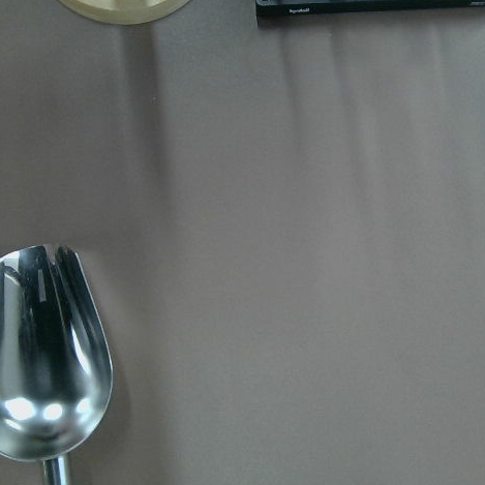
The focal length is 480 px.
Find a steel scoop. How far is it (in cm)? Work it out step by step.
Position in the image: (41, 363)
Opposite edges: (35, 459), (49, 246)
Apparent size = sqrt((49 - 35)**2 + (459 - 246)**2) = 213 px
True size ~ 14.6 cm
Depth = focal length * true size / apparent size = 480 * 14.6 / 213 = 32.9 cm
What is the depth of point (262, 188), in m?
0.374
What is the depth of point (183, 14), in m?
0.377
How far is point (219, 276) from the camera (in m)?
0.370
